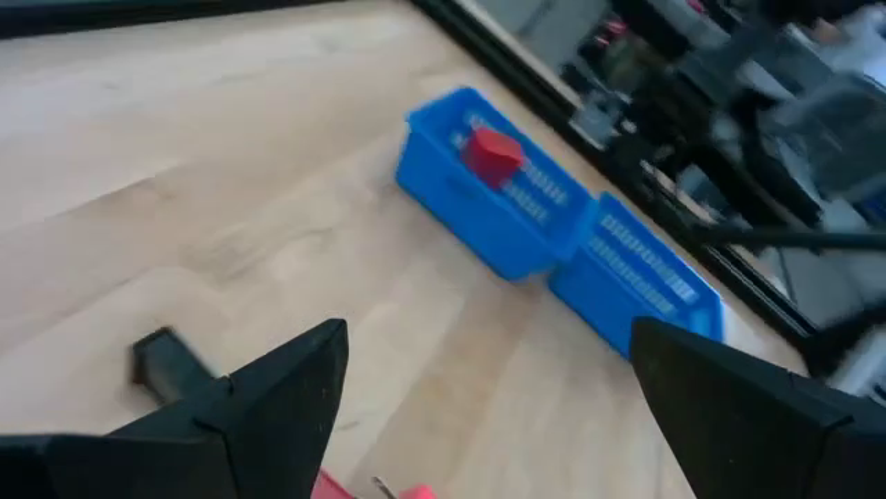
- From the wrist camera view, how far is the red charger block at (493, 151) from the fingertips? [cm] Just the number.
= 25.6
